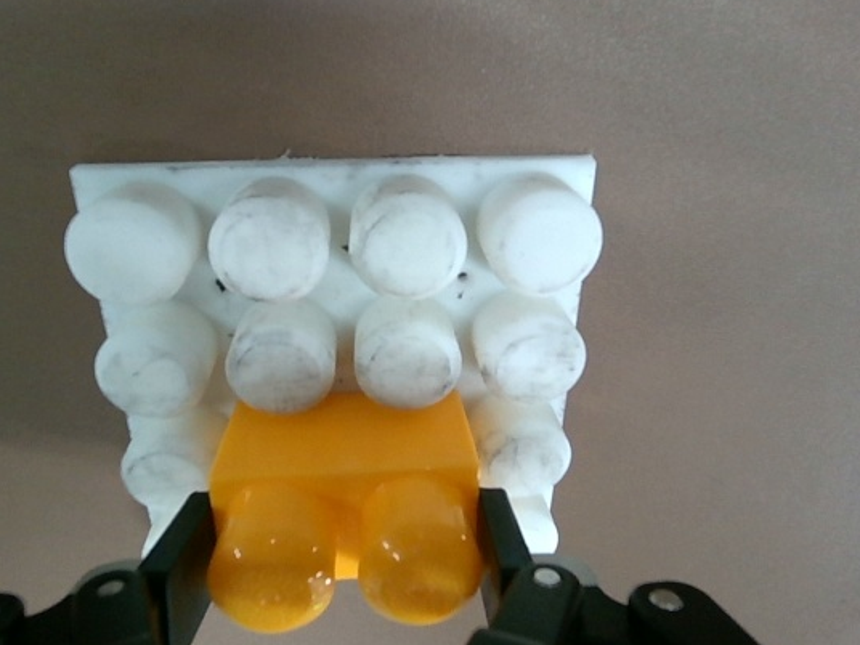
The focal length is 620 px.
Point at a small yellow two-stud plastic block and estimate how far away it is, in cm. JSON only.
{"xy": [353, 486], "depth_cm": 14.3}
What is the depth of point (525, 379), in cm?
16.0
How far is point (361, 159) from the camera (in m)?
0.16
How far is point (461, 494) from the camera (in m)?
0.14
